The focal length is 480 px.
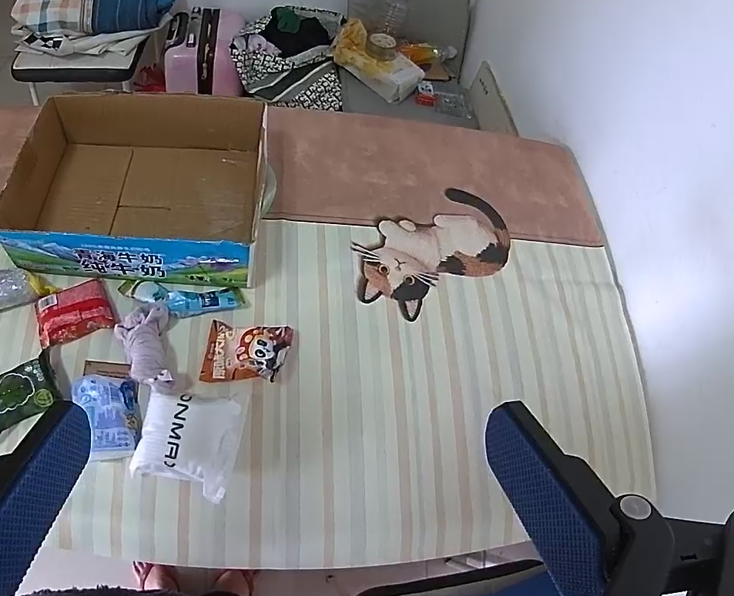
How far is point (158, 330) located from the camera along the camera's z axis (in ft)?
1.723

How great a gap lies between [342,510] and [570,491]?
48.7 cm

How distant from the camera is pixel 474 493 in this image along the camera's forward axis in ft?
1.855

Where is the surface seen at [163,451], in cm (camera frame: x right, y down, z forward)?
(-20.6, 16.4, 44.6)

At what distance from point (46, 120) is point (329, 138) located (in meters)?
0.453

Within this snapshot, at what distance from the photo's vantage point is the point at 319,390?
57.5cm

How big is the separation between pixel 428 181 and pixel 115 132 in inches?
20.07

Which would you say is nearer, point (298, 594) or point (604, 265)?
point (604, 265)

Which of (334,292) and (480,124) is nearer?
(334,292)

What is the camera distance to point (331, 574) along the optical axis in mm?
1078

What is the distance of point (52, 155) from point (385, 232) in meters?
0.520

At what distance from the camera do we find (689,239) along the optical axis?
614 millimetres

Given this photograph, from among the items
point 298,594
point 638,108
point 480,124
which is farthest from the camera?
point 480,124

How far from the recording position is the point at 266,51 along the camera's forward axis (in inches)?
48.52

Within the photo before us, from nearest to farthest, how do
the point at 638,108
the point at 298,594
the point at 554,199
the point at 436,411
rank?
the point at 436,411 < the point at 638,108 < the point at 554,199 < the point at 298,594

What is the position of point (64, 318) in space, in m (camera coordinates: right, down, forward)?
(-0.362, 0.030, 0.490)

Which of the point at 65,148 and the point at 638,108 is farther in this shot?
the point at 638,108

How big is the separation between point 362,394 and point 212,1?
4.262 ft

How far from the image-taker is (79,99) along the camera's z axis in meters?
0.551

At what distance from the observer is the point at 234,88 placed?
1212 millimetres

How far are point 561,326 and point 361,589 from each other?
2.801ft

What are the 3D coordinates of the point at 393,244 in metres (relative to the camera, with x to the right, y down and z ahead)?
(0.039, -0.078, 0.695)

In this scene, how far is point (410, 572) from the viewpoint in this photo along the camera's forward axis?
109.7 centimetres
